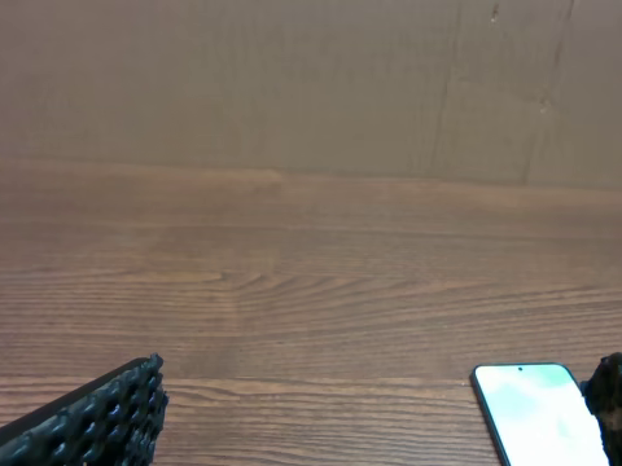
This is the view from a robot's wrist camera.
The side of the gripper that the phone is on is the right.
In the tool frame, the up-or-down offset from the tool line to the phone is 16.1 centimetres down.
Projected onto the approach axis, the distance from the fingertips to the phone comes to 11.7 centimetres.
